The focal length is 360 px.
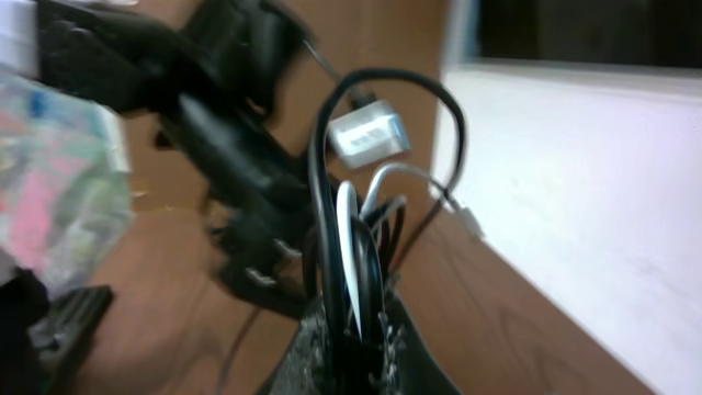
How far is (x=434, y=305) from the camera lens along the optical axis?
1.951 feet

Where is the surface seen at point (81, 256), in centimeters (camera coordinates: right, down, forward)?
(-69.6, 15.9, 92.2)

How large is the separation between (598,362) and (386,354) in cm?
58.1

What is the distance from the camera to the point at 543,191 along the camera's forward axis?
0.62 metres

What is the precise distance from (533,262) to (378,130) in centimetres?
57.9

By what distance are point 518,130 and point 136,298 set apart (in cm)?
74.5

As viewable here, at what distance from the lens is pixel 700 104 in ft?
1.29

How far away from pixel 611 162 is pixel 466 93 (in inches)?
16.36

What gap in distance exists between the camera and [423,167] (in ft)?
3.36

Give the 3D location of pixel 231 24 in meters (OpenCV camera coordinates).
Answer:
(-0.070, -0.103, 0.213)

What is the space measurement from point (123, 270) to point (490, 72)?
835mm

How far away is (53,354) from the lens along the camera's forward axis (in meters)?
0.45

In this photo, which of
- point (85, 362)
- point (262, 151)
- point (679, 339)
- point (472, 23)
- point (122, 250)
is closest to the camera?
point (262, 151)

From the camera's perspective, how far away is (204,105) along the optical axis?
23.2 centimetres

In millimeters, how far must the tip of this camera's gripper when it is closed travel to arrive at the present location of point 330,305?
17

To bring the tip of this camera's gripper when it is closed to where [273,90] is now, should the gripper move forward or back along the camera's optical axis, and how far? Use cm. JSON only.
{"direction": "forward", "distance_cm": 13.9}

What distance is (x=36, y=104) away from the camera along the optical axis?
77.7 centimetres

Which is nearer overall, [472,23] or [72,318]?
[72,318]

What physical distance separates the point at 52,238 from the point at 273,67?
98.1 cm

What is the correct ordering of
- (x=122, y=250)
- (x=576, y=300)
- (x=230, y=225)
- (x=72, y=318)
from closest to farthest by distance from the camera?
1. (x=230, y=225)
2. (x=72, y=318)
3. (x=576, y=300)
4. (x=122, y=250)

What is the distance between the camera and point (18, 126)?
0.78 m

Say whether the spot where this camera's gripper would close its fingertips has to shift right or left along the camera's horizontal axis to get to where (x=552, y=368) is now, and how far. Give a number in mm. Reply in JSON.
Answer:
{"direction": "right", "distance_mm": 278}

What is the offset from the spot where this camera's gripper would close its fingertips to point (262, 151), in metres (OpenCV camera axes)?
(-0.054, -0.062, 0.132)

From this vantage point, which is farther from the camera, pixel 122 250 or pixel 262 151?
pixel 122 250

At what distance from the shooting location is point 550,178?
60.4 centimetres

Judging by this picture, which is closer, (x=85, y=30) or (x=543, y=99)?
(x=85, y=30)

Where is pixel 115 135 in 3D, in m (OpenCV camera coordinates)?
(-0.544, -0.140, 0.828)
